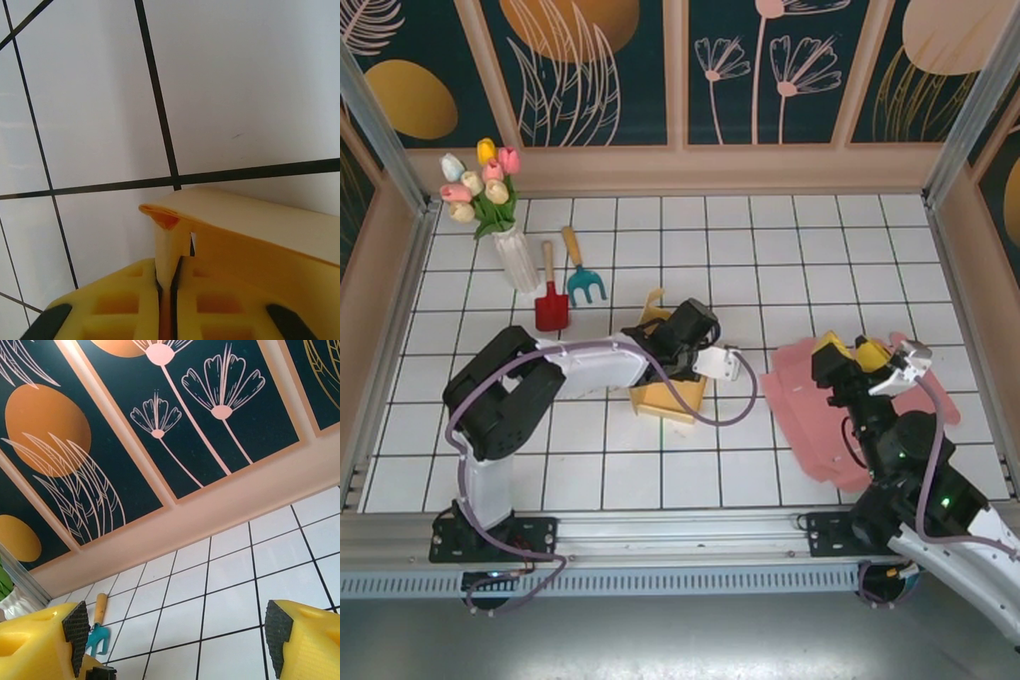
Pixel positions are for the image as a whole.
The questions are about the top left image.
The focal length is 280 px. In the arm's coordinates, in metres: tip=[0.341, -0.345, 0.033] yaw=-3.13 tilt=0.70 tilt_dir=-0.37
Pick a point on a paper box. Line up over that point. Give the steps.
Paper box: pixel (280, 234)
Going straight down, the gripper lands at: (197, 252)
Offset right in the image ~ 0.032 m
Offset up in the image ~ 0.021 m
Image right, in the arm's axes = (cos(yaw), sin(yaw)) = (cos(-3.13), sin(-3.13)) = (-1.000, -0.012)
Image up, in the arm's axes = (-sin(yaw), cos(yaw)) = (0.012, -1.000)
Move = offset right * image right + offset up * image up = 0.032 * (-1.000, -0.012) + 0.021 * (0.012, -1.000) = (-0.032, -0.021) m
New position = tip + move = (0.341, -0.345) + (-0.032, -0.021) = (0.309, -0.366) m
Length of the move = sqrt((-0.032)**2 + (-0.021)**2) = 0.038 m
Lined up before the move (within 0.02 m)? 0.038 >= 0.02, so no
